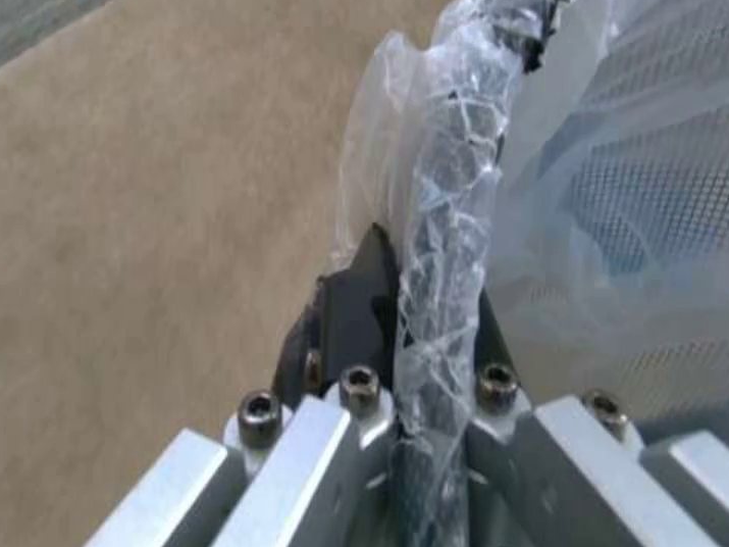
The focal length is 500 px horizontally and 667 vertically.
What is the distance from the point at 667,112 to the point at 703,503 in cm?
15.1

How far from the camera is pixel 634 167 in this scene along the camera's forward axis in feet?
0.681

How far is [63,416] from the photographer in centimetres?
43.7

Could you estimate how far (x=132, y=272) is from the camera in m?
0.510

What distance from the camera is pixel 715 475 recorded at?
3.08 inches

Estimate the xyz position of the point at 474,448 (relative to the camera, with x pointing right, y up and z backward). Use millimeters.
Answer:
(22, -26, -99)

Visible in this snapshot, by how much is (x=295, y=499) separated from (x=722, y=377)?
8.08 inches

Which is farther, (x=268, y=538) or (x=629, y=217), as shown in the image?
(x=629, y=217)

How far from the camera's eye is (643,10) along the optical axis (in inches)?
6.51

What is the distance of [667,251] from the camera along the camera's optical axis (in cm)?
21.3

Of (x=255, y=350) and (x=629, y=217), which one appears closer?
(x=629, y=217)

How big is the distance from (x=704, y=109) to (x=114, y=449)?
467 millimetres

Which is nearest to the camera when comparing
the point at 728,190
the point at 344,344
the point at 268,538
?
the point at 268,538

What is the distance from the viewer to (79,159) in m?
0.529

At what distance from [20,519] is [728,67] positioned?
0.509 m

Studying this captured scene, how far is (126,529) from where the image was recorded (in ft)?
0.234

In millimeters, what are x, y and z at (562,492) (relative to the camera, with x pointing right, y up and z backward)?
(32, -27, -82)

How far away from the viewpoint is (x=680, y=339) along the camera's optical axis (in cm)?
21.5

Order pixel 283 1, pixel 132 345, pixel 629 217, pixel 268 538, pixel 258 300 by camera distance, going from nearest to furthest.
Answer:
pixel 268 538, pixel 629 217, pixel 132 345, pixel 258 300, pixel 283 1

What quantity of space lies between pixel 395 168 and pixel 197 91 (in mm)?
563

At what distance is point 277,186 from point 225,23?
0.209 meters

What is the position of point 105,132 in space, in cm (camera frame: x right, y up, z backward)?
(-29.3, 12.1, -55.4)

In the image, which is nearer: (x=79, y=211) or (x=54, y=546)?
(x=54, y=546)
